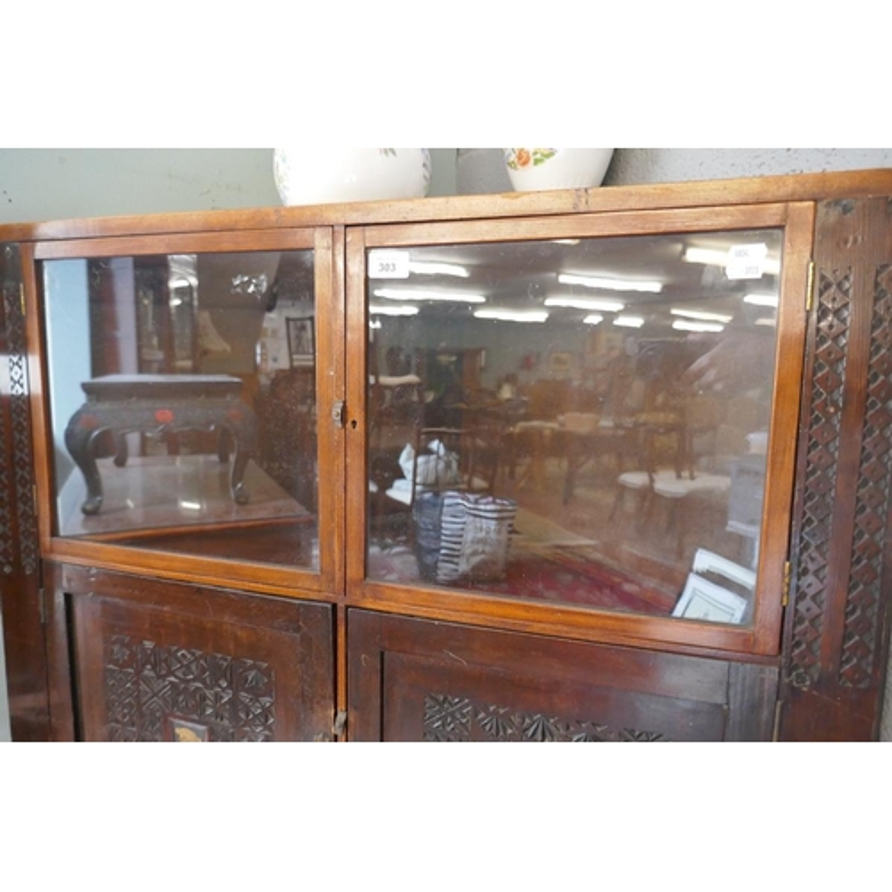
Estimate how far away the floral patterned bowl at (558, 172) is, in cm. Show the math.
Endpoints: (506, 169), (607, 169)
True size: about 16.1 cm
Apparent size = 607 - 506 = 101 px
Focal length: about 560 px
Depth = focal length * true size / apparent size = 560 * 16.1 / 101 = 89.3 cm
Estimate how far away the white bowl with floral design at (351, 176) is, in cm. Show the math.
Endpoints: (273, 178), (431, 168)
True size: about 26.0 cm
Apparent size = sqrt((431 - 273)^2 + (178 - 168)^2) = 158 px
Depth = focal length * true size / apparent size = 560 * 26.0 / 158 = 92.2 cm
